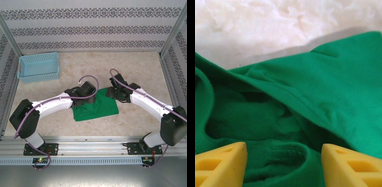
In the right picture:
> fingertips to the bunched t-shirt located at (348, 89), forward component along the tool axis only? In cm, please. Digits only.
8.8
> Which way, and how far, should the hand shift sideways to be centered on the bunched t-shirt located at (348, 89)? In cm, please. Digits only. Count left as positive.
-7.2
